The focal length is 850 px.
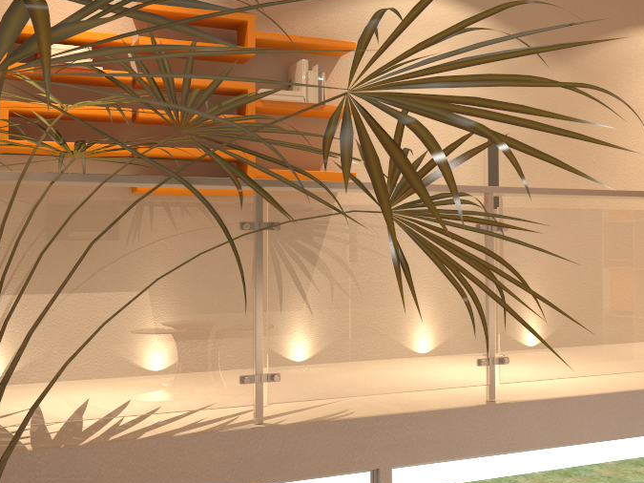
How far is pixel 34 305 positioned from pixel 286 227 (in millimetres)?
901

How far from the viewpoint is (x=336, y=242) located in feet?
10.6

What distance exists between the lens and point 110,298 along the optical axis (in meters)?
2.94

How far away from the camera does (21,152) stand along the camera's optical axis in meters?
4.10

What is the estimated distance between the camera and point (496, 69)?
5.17m

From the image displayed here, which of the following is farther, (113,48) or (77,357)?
(77,357)

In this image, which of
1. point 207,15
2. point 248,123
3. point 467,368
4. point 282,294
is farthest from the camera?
point 467,368

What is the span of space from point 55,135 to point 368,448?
1.62 meters

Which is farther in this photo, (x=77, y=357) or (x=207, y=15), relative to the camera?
(x=77, y=357)

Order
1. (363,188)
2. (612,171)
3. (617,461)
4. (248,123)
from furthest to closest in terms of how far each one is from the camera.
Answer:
(612,171)
(617,461)
(248,123)
(363,188)

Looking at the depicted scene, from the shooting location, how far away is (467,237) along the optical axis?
11.3 feet

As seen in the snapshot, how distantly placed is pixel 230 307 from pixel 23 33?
6.02 ft

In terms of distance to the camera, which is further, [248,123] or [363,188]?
[248,123]

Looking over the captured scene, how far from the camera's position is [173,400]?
301cm

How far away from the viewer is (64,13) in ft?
14.0

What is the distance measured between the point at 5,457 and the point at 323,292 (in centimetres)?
134

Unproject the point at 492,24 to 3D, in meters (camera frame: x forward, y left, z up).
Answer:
(5.16, -1.06, 1.35)

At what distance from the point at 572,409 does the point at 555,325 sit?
1.19 ft

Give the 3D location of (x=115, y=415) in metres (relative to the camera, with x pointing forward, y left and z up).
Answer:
(2.94, 0.69, -0.59)

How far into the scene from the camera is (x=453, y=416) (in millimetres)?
3372

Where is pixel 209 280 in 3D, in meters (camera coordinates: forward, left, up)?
(3.06, 0.40, -0.14)

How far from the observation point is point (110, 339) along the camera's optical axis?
294cm

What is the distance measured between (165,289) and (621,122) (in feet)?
12.2
